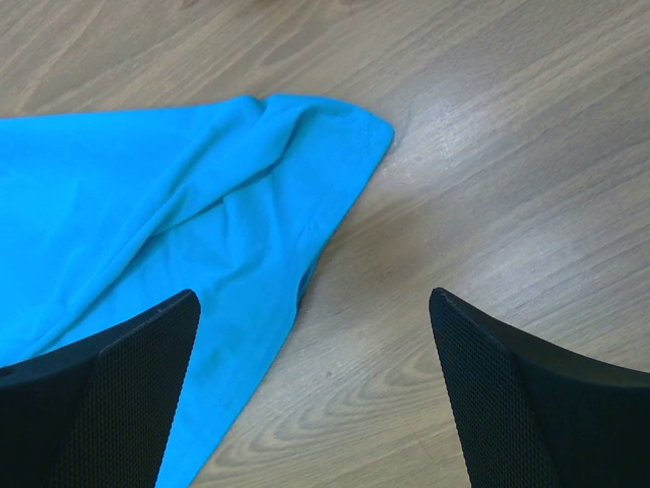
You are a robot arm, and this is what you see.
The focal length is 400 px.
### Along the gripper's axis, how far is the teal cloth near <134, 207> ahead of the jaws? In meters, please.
About 0.109 meters.

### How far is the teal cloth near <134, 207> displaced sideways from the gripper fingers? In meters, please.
Left 0.122 meters.

